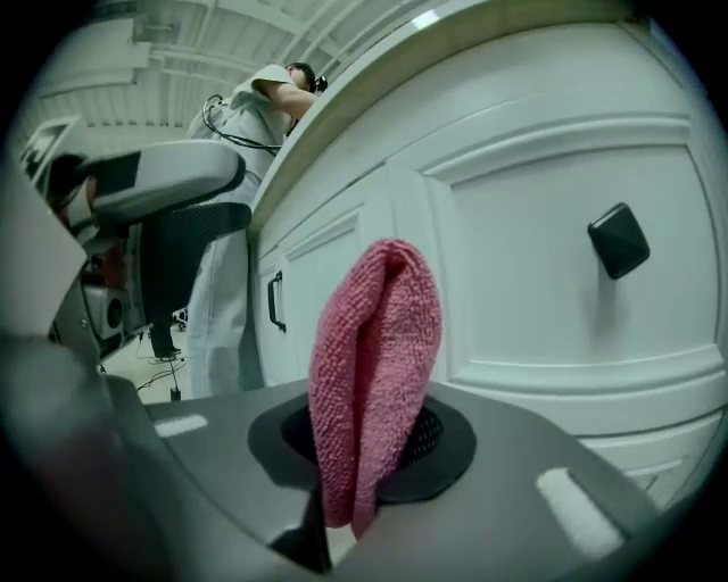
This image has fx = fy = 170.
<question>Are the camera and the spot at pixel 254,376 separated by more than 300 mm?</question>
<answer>yes</answer>
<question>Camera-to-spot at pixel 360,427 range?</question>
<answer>61 mm</answer>
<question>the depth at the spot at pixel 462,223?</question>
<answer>101 mm</answer>
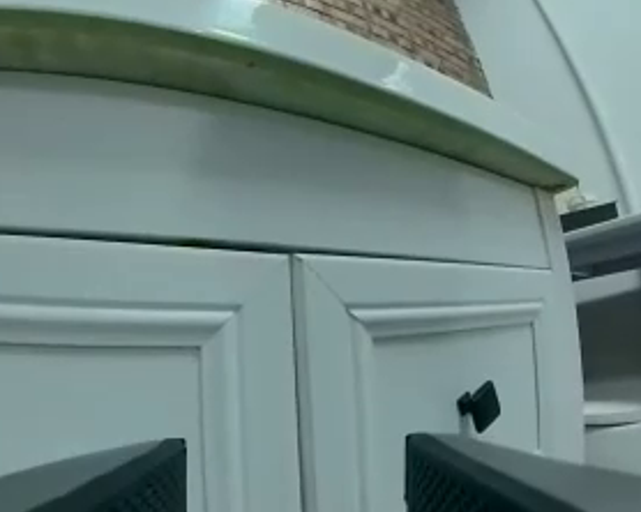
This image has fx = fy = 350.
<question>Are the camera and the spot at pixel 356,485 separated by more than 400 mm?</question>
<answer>no</answer>
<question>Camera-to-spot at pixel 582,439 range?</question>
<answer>328 mm</answer>
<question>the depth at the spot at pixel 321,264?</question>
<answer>199 mm</answer>
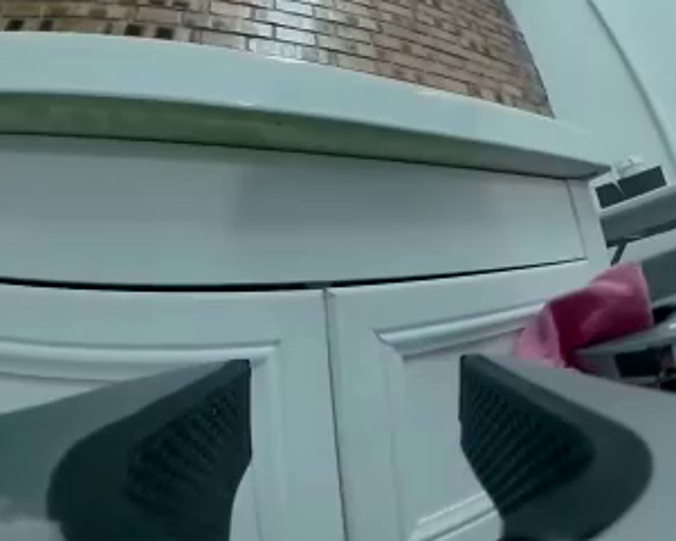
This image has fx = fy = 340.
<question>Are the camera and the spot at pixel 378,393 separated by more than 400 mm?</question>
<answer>no</answer>
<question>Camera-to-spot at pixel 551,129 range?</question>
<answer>275 mm</answer>
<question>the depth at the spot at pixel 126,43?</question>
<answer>149 mm</answer>
